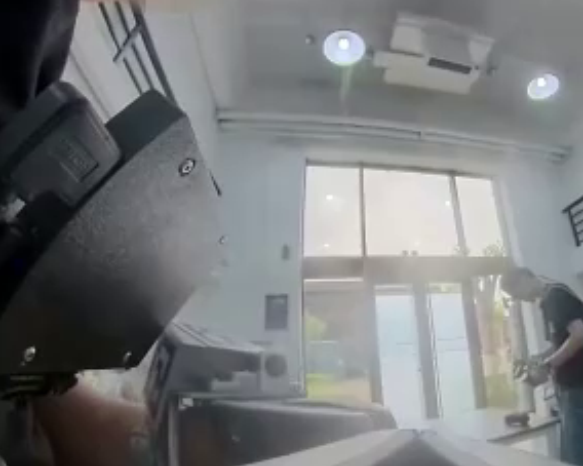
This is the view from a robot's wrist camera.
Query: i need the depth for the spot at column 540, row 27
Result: 3885 mm
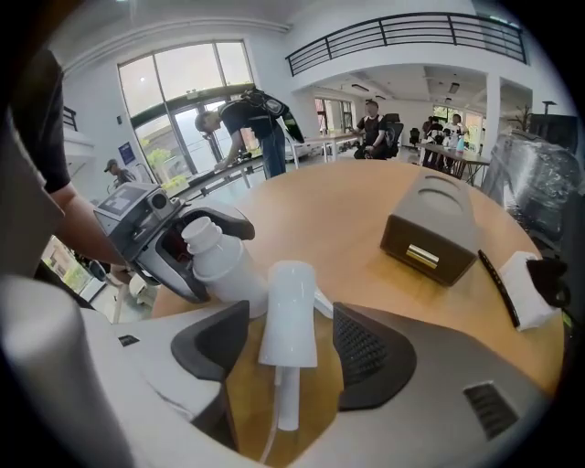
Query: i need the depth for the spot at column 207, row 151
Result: 3756 mm
